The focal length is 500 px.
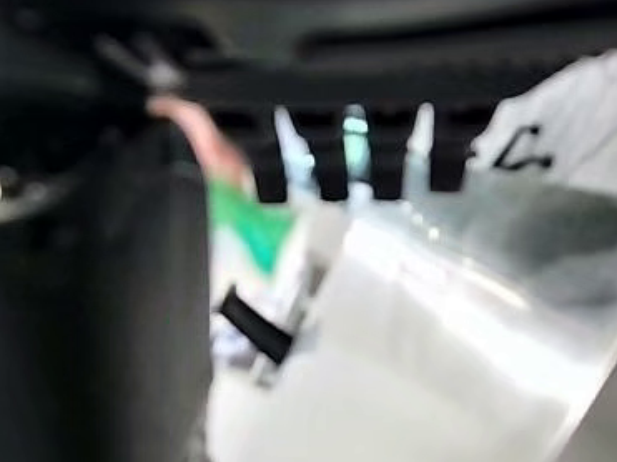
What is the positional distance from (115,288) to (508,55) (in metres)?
0.062

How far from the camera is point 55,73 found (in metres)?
0.068

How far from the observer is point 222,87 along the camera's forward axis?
0.067 m

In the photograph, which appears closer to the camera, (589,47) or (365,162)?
(589,47)

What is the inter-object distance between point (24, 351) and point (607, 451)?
0.137m

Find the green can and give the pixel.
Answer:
[250,226]

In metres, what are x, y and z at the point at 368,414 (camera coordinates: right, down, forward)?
(0.034, 0.103, 0.284)

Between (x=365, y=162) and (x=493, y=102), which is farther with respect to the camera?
(x=365, y=162)

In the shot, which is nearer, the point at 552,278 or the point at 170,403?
the point at 170,403

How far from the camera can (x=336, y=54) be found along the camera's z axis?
2.36 inches

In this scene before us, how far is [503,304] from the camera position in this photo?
200mm

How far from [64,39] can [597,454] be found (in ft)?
0.496

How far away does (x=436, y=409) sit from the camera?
0.223 meters

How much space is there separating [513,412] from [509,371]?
1.6 cm

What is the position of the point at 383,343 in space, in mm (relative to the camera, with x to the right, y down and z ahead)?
(45, 67, 301)

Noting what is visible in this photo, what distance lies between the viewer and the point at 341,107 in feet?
0.247

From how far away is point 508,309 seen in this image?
195 millimetres

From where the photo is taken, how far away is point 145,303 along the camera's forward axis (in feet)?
0.268
